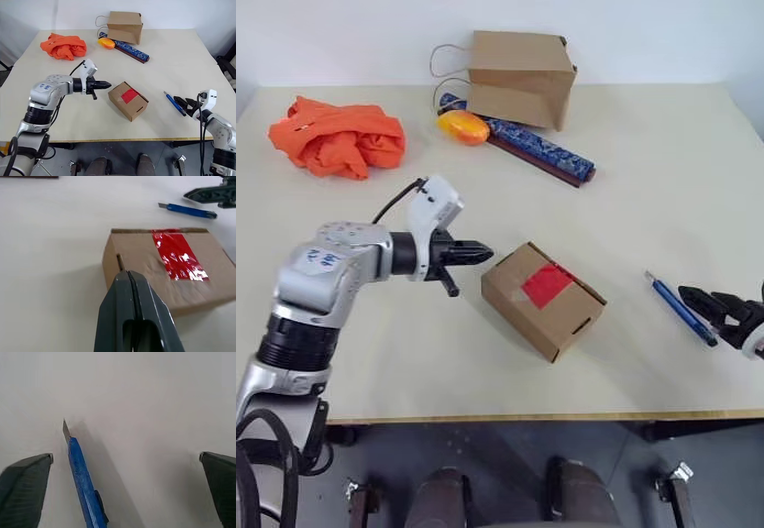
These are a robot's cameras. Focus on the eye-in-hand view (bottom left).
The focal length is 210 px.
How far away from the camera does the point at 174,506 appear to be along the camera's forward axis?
0.326 ft

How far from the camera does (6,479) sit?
0.214ft

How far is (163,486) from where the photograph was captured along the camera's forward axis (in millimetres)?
106

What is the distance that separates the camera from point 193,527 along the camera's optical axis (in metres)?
0.091

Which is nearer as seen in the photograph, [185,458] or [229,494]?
[229,494]

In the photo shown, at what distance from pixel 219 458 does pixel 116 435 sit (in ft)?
0.211

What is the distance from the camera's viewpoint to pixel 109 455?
12.5 cm

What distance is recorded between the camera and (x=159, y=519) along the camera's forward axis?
9.9 centimetres

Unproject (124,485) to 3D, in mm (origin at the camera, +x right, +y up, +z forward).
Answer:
(3, -25, 115)

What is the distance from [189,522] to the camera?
9.3 centimetres

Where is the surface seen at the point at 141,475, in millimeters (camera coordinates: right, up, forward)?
(13, -19, 115)

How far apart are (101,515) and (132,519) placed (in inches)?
0.82

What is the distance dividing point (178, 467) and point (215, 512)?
0.092ft

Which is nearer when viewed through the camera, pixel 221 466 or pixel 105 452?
pixel 221 466

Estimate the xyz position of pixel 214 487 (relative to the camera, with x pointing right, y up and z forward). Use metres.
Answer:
(0.040, -0.020, 0.086)

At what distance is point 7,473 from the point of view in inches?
2.69

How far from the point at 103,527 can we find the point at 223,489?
0.166 feet

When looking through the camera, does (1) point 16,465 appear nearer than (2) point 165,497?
Yes

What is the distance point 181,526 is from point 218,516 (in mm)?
19

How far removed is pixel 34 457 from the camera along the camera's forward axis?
3.49 inches
